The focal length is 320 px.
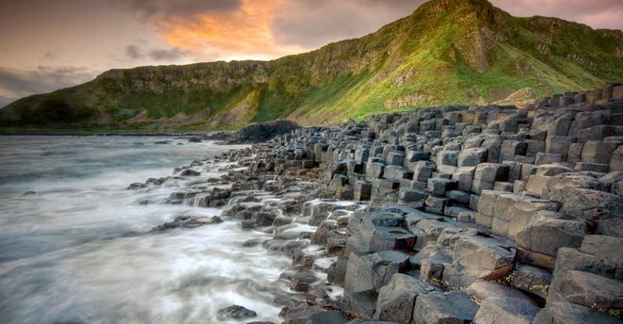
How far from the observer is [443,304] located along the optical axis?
180 inches

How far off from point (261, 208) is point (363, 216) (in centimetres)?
598

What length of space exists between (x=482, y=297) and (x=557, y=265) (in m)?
1.14

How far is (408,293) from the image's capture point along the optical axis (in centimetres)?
486

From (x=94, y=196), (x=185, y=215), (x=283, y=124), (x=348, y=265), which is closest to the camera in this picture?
(x=348, y=265)

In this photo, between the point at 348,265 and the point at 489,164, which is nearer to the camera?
the point at 348,265

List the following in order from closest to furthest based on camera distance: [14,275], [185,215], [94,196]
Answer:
[14,275] → [185,215] → [94,196]

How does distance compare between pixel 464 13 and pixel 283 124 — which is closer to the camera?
pixel 283 124

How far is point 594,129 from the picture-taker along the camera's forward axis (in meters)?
9.85

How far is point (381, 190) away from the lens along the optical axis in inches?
508

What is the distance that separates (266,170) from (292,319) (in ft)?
54.1

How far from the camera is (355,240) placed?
26.5 ft

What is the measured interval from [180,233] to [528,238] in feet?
36.2

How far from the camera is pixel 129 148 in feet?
176

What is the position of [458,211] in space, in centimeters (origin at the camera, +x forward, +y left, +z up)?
(943, -424, -143)

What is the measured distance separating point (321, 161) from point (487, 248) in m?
16.3

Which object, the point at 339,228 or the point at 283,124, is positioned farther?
the point at 283,124

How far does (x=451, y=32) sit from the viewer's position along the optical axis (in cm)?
7503

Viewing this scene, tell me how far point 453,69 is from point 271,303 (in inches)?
2505

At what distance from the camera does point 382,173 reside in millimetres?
14080

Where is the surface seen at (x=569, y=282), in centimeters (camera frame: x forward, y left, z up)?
(408, -320, -149)

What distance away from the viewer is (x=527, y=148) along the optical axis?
11.0 m

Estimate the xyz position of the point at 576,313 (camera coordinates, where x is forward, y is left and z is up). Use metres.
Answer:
(3.59, -2.89, -1.65)
